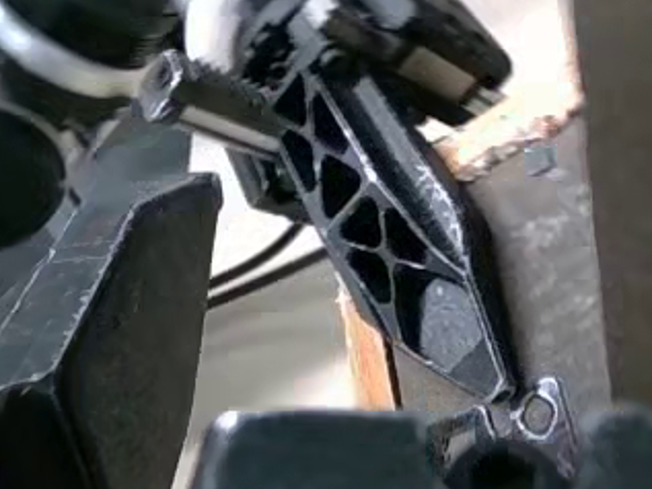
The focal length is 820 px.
[request] Along the viewing direction, how far away is the spot at pixel (301, 140), in inches? Roughly is fine. Reply in plain English.
[reply] The image puts the spot at pixel (301, 140) at a depth of 6 in.
[request] The spot at pixel (130, 9) is how far from the camera, in inches? Roughly is fine. Reply in plain English.
[reply] From the lens, the spot at pixel (130, 9) is about 10 in away.
[request] what is distance of the spot at pixel (64, 155) to the camera
(Unit: inches) Roughly is fine. Reply in plain English.
[reply] From the viewpoint of this photo, the spot at pixel (64, 155) is 12 in away.
[request] Which of the spot at pixel (402, 52) and the spot at pixel (27, 461) is at the front, depth-wise? Reply in plain English.
[reply] Between the spot at pixel (402, 52) and the spot at pixel (27, 461), the lens is nearest to the spot at pixel (27, 461).
[request] How far back from the lens is the spot at pixel (566, 383), in inches? Roughly is fine. Reply in plain English.
[reply] The spot at pixel (566, 383) lies at roughly 5 in from the camera.
